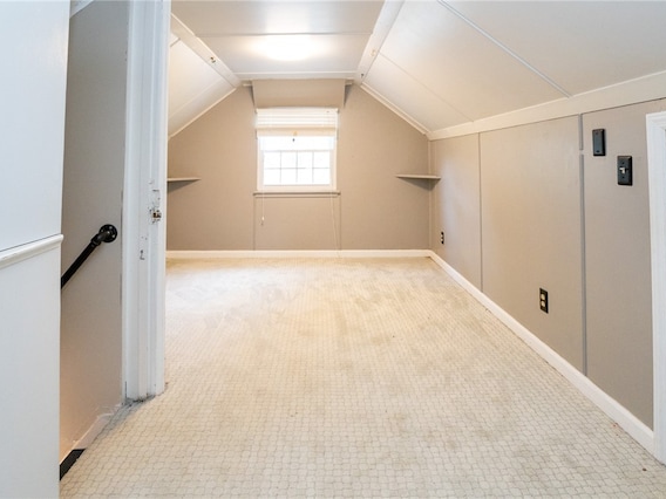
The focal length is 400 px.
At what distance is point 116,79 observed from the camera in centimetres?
163

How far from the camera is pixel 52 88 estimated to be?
97cm

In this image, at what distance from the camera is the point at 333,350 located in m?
2.25

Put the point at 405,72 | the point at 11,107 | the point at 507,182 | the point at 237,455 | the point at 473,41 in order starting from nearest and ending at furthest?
the point at 11,107
the point at 237,455
the point at 473,41
the point at 507,182
the point at 405,72

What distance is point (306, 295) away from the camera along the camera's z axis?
11.1 feet

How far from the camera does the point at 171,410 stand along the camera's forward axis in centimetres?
166

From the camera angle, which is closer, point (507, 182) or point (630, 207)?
point (630, 207)

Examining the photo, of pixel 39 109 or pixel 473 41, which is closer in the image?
pixel 39 109

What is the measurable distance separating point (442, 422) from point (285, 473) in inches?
24.9

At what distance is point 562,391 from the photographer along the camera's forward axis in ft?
5.82

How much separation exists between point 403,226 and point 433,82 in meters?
2.08

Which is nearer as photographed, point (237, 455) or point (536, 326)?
point (237, 455)

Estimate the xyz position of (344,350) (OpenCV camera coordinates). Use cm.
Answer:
(6, 57, 225)

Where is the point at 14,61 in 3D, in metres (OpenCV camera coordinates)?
(-0.63, -0.37, 0.81)

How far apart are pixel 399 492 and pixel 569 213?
1484 mm

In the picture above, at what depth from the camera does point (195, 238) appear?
5006 millimetres

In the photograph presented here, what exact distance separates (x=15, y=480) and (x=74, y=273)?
940 millimetres

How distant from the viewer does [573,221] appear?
73.7 inches

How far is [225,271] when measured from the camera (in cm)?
432

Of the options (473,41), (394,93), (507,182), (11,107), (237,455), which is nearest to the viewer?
(11,107)

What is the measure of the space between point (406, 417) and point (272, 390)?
1.99 ft

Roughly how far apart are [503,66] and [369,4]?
0.94 metres

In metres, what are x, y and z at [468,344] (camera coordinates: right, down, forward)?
(0.78, 0.55, 2.30)
